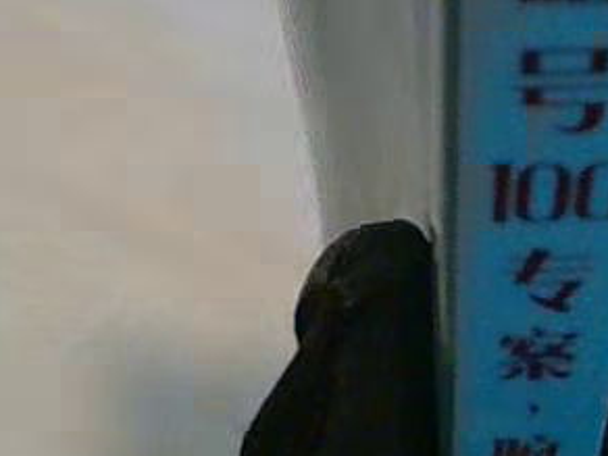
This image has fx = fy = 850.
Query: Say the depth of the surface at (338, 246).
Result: Maybe 86 millimetres.
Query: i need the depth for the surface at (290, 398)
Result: 70 millimetres from the camera.
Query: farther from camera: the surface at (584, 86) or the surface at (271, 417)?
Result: The surface at (271, 417) is farther.
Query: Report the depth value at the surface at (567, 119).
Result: 50 millimetres or so.
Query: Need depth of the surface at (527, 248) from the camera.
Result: Somewhere near 53 millimetres.
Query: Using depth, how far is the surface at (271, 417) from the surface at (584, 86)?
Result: The distance is about 37 millimetres.
